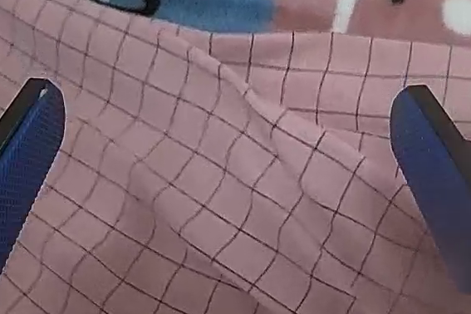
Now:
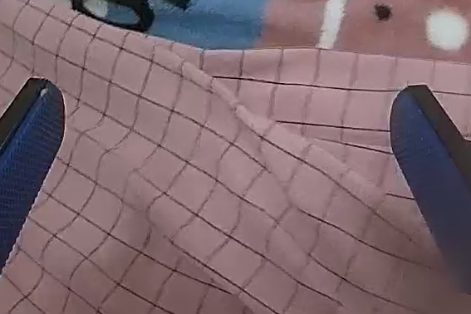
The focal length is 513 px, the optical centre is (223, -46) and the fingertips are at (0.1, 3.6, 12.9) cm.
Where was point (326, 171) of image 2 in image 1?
[341, 160]
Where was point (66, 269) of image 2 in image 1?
[67, 265]
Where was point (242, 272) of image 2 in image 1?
[253, 266]
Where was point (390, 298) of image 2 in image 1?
[407, 293]
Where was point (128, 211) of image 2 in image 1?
[133, 203]
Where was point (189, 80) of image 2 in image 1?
[197, 67]
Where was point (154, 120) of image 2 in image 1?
[161, 108]
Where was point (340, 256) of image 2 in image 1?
[356, 248]
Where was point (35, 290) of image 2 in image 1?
[35, 287]
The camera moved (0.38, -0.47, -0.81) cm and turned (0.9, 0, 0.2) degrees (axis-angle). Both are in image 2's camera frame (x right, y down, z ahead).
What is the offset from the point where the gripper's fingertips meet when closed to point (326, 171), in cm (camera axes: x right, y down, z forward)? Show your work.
Match in image 1: (341, 160)
Lens distortion: large, but it mostly cancels out here
Corrected for the turn = (341, 160) rotated by (-0.9, 0, -0.2) degrees = (343, 169)
Parallax in x = 343 - 326 = 17 px
Pixels from centre = 343 - 223 = 120 px
Depth = (focal length * move right - pixels from centre * move ahead) / parallax = (513 * 0.38 - 120 * (-0.81)) / 17 = (194.94 - (-97.2)) / 17 = 292.14 / 17 = 17.2 cm
Right of the camera ~ 3.8 cm
Down from the camera ~ 7.9 cm
From the fingertips = (right, down, depth) - fingertips = (3.8, 7.9, 17.2) - (0.1, 3.6, 12.9) = (3.7, 4.3, 4.3) cm
Is that point where the fingertips would close? no
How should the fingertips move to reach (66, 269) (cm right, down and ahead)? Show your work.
Match in image 1: (67, 265)
Lens distortion: too large to triangulate
Estimated depth ~ 16.8 cm
Right of the camera ~ -6.2 cm
Down from the camera ~ 12.5 cm
From the fingertips = (right, down, depth) - fingertips = (-6.2, 12.5, 16.8) - (0.1, 3.6, 12.9) = (-6.3, 8.9, 3.9) cm
Is that point where the fingertips would close? no
